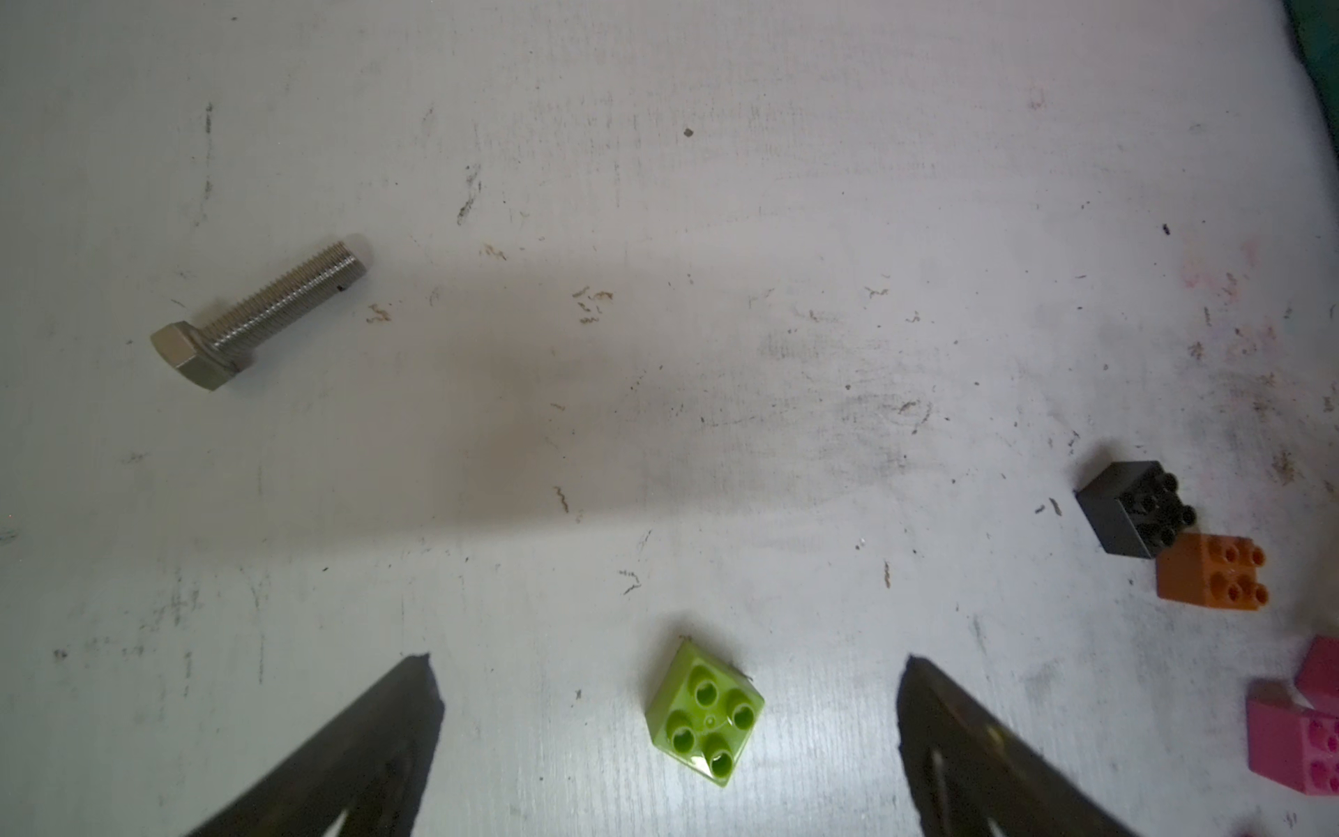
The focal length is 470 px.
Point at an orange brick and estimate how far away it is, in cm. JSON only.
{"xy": [1206, 565], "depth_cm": 21.9}
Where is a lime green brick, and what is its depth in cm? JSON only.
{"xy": [704, 710], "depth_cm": 16.7}
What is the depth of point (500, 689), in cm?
17.5
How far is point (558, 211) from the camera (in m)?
0.20
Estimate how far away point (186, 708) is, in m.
0.16
